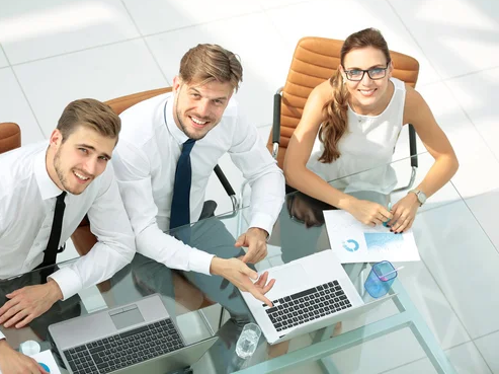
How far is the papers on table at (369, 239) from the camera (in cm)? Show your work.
Opposite edges: (327, 237), (413, 234)
Actual size ≈ 31.4 cm
Apparent size = sqrt((413 - 327)^2 + (237 - 234)^2) = 86 px
Focal length ≈ 820 px
Distance from the camera = focal length * actual size / apparent size = 820 * 31.4 / 86 = 299.4 cm
